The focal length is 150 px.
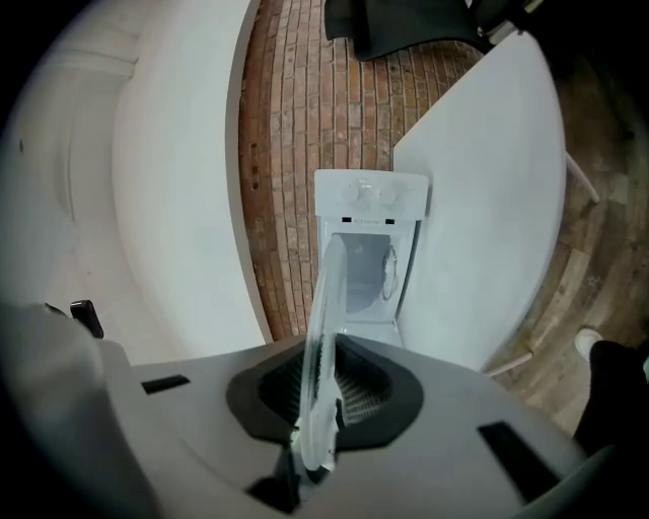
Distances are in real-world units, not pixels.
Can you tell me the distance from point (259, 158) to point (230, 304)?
0.807 meters

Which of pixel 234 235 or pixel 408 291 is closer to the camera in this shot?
pixel 408 291

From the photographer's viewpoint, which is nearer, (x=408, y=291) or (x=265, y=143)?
(x=408, y=291)

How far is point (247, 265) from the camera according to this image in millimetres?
750

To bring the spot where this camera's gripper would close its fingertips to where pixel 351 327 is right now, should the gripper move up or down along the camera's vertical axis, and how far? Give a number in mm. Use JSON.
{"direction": "down", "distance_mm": 169}

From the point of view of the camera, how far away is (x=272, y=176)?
63.4 centimetres

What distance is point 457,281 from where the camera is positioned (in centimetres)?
21.9

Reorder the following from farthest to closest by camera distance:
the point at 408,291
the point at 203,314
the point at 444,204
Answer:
1. the point at 203,314
2. the point at 408,291
3. the point at 444,204

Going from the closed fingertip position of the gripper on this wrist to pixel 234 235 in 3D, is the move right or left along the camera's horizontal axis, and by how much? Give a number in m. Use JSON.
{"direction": "left", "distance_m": 0.407}

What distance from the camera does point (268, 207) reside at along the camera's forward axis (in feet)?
2.278

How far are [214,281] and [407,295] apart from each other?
93.2cm

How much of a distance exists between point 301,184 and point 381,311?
602 millimetres

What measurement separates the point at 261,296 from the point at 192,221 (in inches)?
23.26

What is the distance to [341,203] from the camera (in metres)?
0.317

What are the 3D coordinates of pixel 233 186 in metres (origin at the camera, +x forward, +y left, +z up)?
(0.581, 0.407, 0.318)

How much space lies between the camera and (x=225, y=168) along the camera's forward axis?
20.27 inches

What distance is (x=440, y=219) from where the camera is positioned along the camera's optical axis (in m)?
0.268

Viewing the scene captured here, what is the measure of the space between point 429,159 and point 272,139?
63.4 centimetres

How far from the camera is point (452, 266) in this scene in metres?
0.234

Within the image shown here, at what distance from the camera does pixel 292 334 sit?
40.93 inches

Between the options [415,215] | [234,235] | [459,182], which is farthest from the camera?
[234,235]

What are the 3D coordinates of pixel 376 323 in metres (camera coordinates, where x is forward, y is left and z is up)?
(0.471, -0.167, -0.217)

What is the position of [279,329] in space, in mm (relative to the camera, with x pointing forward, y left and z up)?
(1041, 343, -528)

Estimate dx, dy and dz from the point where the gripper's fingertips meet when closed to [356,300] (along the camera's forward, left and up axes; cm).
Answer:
(48.2, -12.6, -11.5)

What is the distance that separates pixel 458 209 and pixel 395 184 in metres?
0.129

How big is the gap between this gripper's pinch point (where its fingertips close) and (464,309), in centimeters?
25.4

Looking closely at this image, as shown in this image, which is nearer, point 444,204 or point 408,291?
point 444,204
